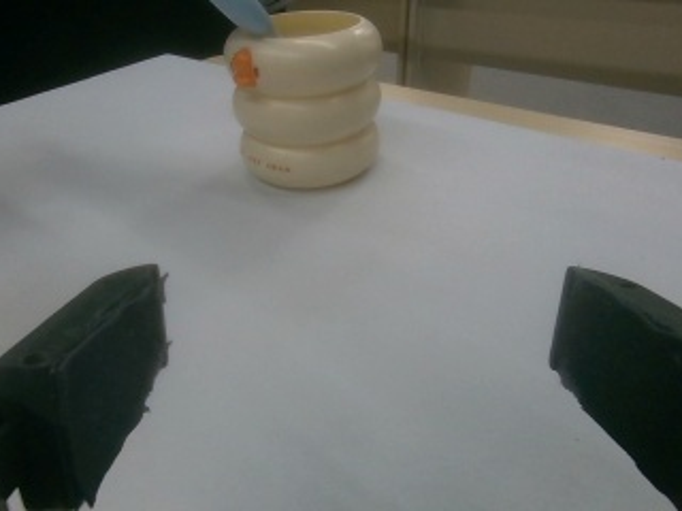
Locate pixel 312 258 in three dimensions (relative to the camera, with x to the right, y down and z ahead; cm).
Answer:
(-1.7, 0.2, 26.7)

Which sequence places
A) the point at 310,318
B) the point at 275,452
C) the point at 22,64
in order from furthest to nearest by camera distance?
1. the point at 22,64
2. the point at 310,318
3. the point at 275,452

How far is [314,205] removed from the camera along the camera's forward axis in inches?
12.28

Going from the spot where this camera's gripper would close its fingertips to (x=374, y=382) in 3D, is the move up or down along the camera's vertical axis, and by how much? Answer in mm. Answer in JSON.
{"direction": "down", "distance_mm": 48}

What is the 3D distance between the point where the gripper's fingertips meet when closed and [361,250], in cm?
16.1

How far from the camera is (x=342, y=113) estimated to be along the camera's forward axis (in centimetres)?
29.7

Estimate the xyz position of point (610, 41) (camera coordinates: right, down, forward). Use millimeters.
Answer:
(799, -637, 1414)

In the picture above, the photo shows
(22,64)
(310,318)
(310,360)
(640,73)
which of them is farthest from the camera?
(640,73)

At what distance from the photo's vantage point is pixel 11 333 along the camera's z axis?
0.728ft

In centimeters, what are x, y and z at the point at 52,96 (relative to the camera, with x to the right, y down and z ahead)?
(-31.9, -17.6, 49.2)

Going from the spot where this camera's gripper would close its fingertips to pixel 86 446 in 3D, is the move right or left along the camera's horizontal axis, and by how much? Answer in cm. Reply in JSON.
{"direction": "left", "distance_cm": 3.7}

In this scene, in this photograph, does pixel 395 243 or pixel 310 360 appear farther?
pixel 395 243

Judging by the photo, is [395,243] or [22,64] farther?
[22,64]

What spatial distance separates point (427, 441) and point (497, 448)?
2.6 cm

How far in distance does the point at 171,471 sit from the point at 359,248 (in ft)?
0.51

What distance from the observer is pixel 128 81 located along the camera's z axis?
1.724ft

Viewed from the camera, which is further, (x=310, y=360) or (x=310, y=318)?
(x=310, y=318)

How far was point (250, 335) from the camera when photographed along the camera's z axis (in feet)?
0.73

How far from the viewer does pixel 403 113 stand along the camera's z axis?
0.43 m

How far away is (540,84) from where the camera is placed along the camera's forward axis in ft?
5.29

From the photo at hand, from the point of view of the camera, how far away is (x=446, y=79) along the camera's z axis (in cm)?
179.7

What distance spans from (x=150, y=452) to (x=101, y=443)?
0.13 metres

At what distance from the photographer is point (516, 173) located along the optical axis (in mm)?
342

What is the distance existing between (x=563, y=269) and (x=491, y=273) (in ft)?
0.13

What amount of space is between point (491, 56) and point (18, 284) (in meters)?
1.71

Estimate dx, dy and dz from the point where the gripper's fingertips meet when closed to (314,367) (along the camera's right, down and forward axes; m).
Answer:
(-0.014, 0.044, 0.094)

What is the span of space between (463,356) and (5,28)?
673 mm
